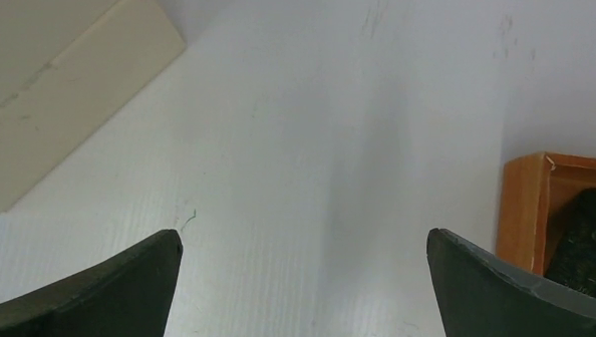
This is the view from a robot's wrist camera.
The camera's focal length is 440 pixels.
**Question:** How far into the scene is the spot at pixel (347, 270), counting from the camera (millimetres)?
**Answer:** 277

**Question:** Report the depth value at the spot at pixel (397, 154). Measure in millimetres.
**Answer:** 285

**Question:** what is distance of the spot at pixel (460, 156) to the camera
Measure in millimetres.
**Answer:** 284

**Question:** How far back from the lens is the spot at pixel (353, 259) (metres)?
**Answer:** 0.277

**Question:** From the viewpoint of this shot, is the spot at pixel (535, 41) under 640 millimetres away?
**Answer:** Yes.

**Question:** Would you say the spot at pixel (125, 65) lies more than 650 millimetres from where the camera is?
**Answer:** No.

